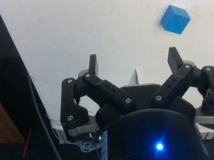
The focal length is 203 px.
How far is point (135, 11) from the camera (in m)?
0.555
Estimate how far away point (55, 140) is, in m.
1.131
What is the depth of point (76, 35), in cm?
60.9
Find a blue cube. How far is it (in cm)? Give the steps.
Position in the image: (175, 20)
Endpoints: (169, 31), (181, 8)
Span in pixels = sqrt((181 - 169)^2 + (31 - 8)^2) = 26 px
True span ≈ 6.9 cm
Distance from the camera = focal length * true span / span in pixels = 203 * 6.9 / 26 = 53.9 cm
